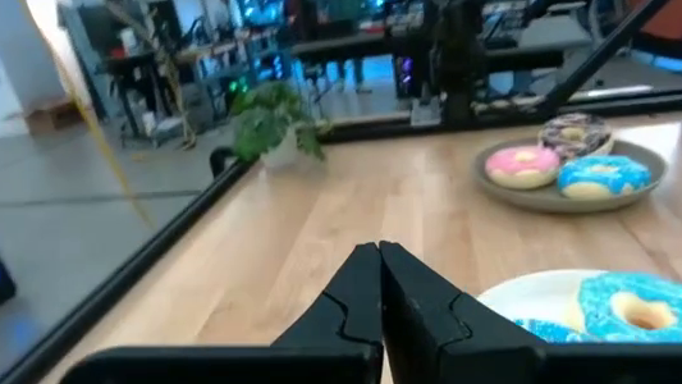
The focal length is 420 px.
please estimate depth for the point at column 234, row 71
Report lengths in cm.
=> 480.3
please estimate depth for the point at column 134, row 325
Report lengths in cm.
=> 38.2
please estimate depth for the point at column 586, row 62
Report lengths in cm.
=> 66.3
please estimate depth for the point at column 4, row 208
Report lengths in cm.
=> 323.9
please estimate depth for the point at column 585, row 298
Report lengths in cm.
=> 27.6
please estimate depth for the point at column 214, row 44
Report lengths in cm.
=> 474.2
